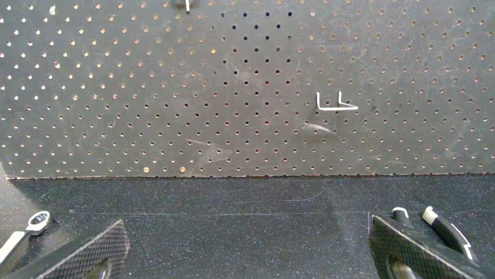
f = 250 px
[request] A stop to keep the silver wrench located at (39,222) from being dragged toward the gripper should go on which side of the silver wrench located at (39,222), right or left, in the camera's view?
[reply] Right
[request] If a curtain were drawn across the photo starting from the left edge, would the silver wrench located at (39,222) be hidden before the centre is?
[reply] Yes
